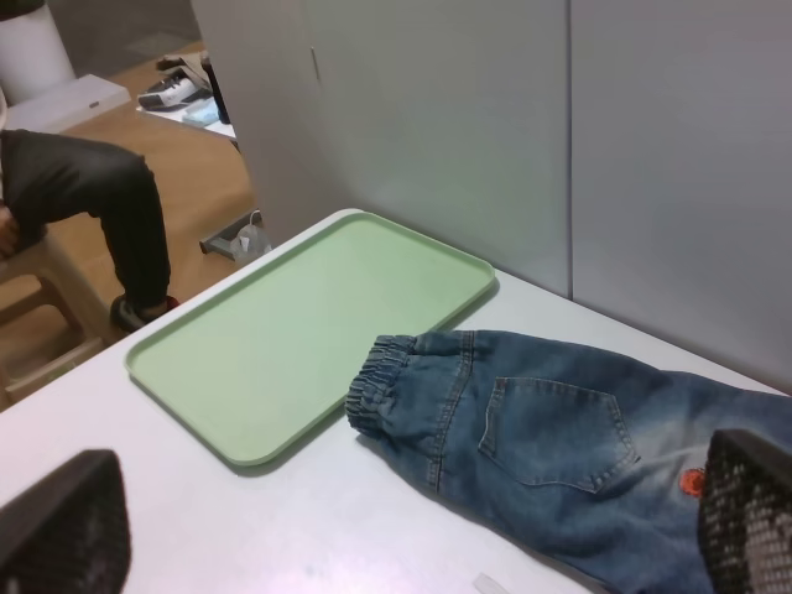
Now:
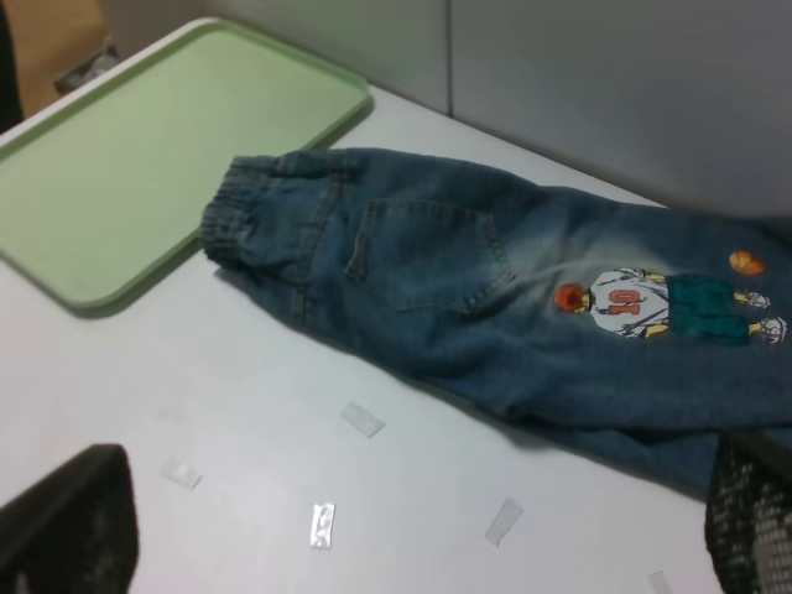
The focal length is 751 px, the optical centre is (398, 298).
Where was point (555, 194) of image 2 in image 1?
[676, 379]
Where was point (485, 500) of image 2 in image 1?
out of view
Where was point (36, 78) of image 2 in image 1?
[183, 240]
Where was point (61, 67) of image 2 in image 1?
[207, 231]
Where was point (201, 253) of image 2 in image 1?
[344, 419]
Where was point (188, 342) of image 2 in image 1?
[332, 504]
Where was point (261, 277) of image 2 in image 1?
[399, 446]
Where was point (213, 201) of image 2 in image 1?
[359, 375]
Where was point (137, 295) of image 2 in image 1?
[288, 456]
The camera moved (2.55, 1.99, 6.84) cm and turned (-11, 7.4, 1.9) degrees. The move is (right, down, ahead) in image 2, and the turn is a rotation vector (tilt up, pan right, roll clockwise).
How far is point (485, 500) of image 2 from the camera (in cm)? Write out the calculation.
In image 1: out of view, so can't triangulate
Depth ~ 48.8 cm
